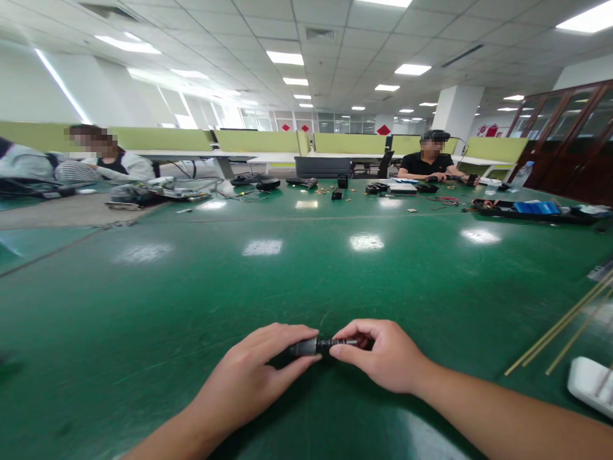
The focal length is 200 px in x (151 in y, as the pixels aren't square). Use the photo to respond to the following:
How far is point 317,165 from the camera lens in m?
1.66

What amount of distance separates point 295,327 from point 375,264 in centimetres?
27.4

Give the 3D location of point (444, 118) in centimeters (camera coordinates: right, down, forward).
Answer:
(368.3, -406.0, 462.1)

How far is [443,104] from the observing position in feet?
14.28

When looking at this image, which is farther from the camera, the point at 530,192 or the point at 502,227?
the point at 530,192

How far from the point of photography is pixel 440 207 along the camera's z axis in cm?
79.4

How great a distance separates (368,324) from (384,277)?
0.624 feet

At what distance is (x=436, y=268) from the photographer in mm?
422

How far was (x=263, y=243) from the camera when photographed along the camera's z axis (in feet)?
2.08

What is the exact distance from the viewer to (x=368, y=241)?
577 millimetres

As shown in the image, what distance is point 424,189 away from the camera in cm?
99.9

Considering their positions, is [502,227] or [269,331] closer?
[269,331]

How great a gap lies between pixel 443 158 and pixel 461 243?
1.36m

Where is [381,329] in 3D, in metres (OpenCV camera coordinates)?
(0.096, 0.171, 0.239)

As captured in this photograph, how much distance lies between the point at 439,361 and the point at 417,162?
1.80 m

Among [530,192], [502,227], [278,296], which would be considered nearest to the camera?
[278,296]

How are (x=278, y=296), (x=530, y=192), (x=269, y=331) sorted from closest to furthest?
1. (x=269, y=331)
2. (x=278, y=296)
3. (x=530, y=192)

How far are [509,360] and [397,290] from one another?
20.7cm

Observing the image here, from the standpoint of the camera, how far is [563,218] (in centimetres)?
56.5

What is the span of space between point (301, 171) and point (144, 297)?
58.27 inches

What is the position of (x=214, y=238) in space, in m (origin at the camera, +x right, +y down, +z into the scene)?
(-0.267, 0.037, 0.705)

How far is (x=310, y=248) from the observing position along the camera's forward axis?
575 millimetres
